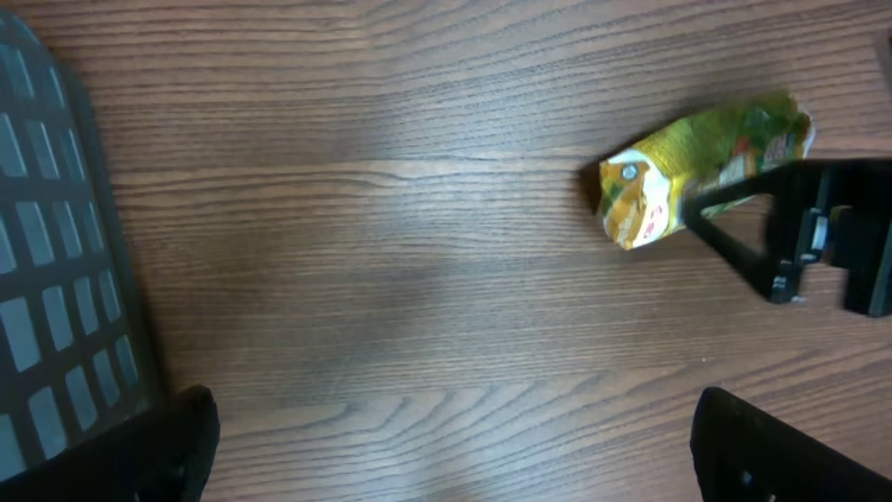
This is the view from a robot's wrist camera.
| TCP to the packet at 735,140 along tool axis | 20.8 centimeters |
| wrist-cam vertical offset from the tool axis to the packet at 735,140 | up by 1.3 centimeters |
| the packet at 735,140 side relative to gripper (left/right) | right |
